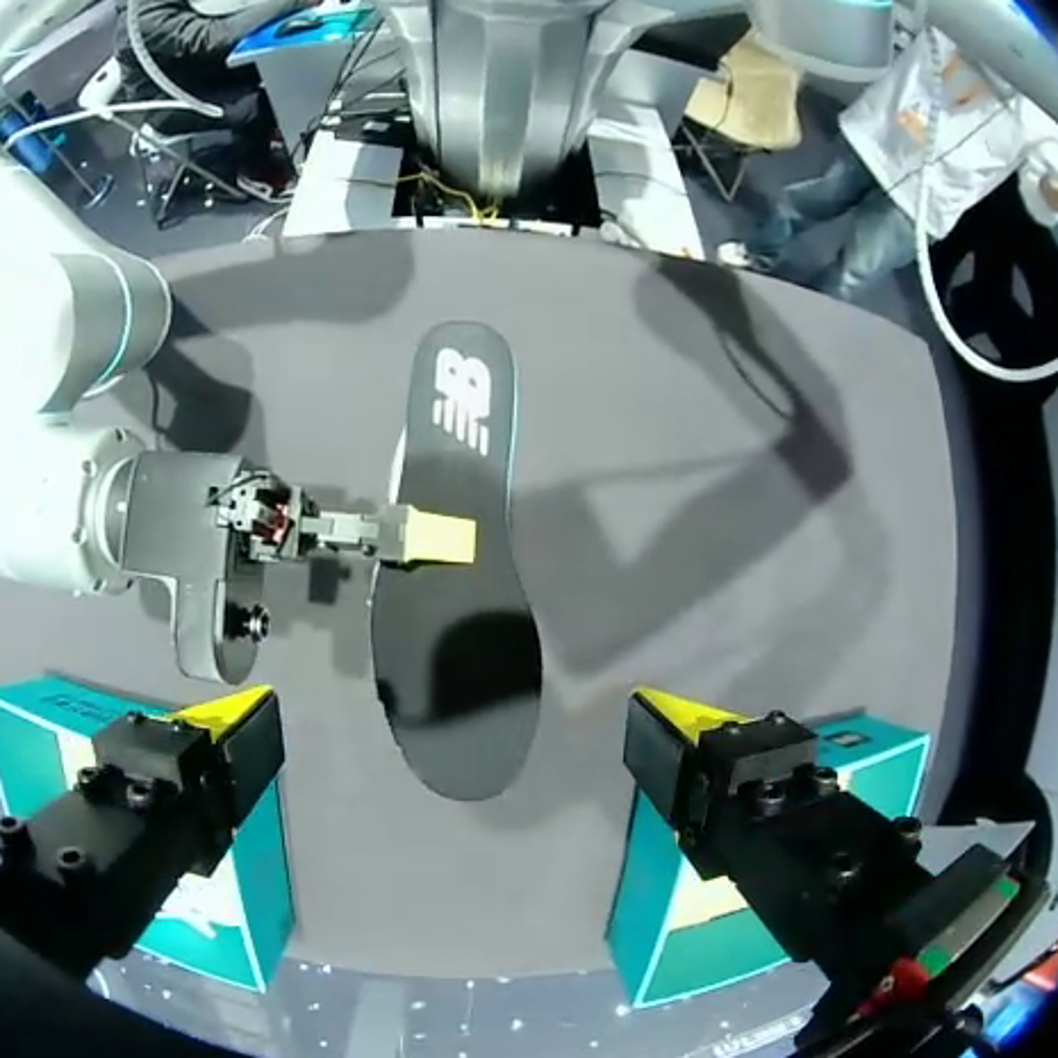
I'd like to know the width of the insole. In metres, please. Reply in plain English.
About 0.068 metres.

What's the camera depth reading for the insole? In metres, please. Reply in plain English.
Roughly 0.243 metres.

